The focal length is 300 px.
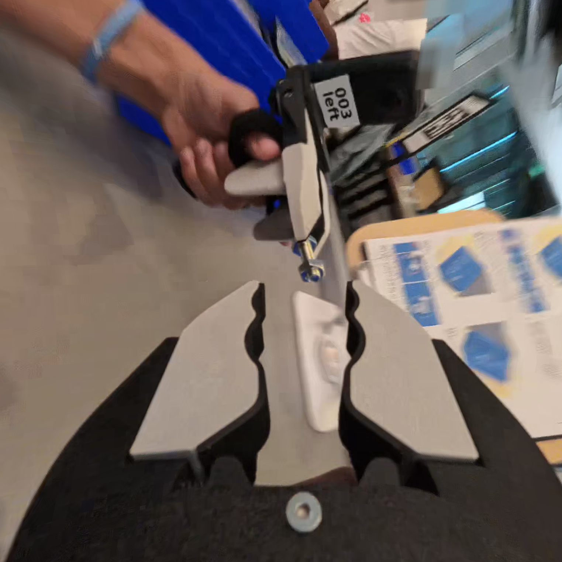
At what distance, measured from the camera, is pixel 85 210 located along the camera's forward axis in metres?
0.274

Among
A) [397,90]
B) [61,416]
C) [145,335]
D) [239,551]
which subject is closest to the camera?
[239,551]

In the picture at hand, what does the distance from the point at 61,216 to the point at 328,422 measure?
405mm

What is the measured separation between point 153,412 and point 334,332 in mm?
502

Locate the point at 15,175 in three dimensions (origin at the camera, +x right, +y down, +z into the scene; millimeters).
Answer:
(-190, -74, 243)

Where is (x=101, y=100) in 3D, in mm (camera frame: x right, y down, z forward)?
(-176, -176, 333)

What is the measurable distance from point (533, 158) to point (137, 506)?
6.453 metres

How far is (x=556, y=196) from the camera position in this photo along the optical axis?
4.166 metres

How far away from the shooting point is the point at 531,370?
330 millimetres

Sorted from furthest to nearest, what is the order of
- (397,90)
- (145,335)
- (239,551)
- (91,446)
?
1. (145,335)
2. (397,90)
3. (91,446)
4. (239,551)

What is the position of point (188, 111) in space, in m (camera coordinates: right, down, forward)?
(-0.068, -0.128, 0.249)

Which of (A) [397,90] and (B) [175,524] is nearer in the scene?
(B) [175,524]

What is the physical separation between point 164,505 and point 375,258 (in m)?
0.402

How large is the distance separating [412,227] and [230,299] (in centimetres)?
39.0

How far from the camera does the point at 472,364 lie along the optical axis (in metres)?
0.341

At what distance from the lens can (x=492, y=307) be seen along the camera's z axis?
0.364 meters

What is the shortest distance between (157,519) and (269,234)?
19.4 cm

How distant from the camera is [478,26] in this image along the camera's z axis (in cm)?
471.5

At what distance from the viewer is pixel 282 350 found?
41.6 centimetres

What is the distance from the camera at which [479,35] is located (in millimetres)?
4810

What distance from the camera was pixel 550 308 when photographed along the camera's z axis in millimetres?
357

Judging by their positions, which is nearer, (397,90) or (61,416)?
(61,416)
